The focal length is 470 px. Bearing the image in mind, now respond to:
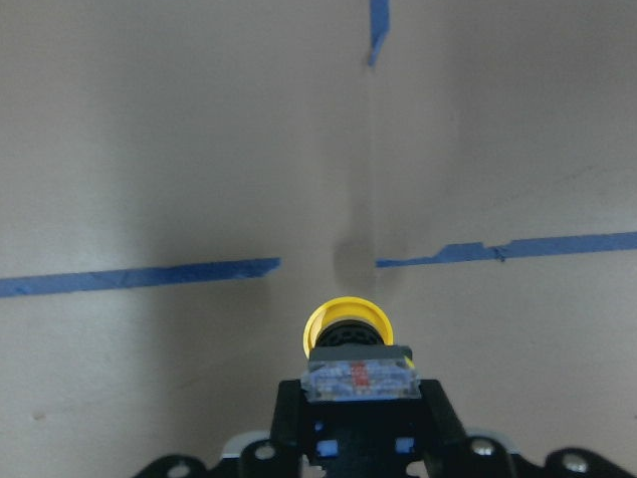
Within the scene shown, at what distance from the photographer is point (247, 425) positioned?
0.870ft

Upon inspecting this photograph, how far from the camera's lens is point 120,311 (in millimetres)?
250

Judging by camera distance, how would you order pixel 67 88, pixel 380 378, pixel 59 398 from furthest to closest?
1. pixel 59 398
2. pixel 67 88
3. pixel 380 378

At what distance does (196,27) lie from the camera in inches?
9.15

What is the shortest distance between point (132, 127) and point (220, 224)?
6.6 centimetres

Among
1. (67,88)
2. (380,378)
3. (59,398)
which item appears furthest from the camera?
(59,398)

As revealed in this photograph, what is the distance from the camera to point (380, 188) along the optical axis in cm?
25.0

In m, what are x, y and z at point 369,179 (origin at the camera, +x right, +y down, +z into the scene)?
(0.027, -0.032, 0.249)

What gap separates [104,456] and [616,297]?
30.7cm

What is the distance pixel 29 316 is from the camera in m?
0.25

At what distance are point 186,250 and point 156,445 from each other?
4.46 inches

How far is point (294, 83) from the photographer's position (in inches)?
9.43

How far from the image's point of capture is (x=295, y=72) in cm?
23.9

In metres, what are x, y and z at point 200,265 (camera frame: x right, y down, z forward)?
(-0.063, 0.014, 0.250)

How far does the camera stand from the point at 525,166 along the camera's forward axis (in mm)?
254

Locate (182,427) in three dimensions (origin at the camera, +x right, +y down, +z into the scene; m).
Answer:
(-0.077, 0.106, 0.262)

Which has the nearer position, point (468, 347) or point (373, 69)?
point (373, 69)

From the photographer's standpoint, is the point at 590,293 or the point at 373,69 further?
the point at 590,293

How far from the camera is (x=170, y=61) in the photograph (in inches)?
9.21

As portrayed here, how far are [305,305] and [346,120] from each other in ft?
0.34

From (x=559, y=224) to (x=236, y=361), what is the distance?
19.6 cm

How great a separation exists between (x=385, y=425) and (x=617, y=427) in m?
0.23

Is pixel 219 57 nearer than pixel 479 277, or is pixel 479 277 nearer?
pixel 219 57
